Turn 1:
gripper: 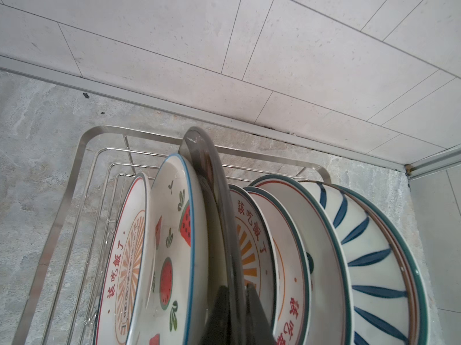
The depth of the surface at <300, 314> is 139 millimetres.
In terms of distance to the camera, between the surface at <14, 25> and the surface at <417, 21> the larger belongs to the surface at <14, 25>.
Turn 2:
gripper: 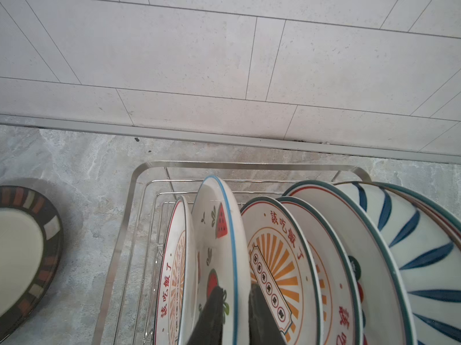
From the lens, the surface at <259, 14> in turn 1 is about 261 millimetres away.
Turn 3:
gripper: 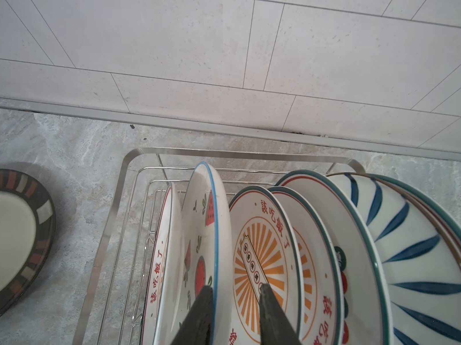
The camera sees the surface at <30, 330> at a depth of 242 millimetres.
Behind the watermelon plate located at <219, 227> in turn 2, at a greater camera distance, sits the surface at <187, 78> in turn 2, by 190 millimetres.
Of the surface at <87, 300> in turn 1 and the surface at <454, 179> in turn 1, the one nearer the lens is the surface at <87, 300> in turn 1.
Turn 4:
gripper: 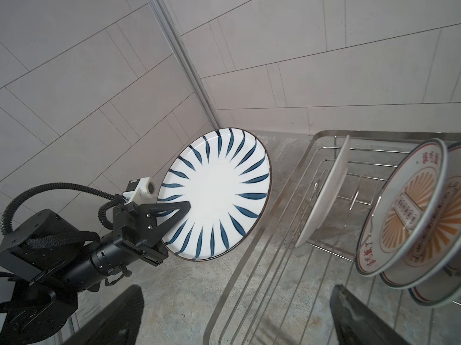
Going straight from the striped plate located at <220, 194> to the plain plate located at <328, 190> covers 152 millimetres.
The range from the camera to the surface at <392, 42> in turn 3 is 278 millimetres.
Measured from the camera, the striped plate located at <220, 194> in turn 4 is 303 millimetres away.
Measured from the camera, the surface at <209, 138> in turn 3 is 391 millimetres away.
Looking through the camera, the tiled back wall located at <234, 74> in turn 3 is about 341 millimetres away.
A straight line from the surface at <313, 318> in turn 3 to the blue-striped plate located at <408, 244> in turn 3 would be 91 millimetres long.
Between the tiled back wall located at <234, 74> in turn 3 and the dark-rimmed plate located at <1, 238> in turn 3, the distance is 424 millimetres.
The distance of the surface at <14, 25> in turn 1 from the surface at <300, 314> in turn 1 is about 491 millimetres.
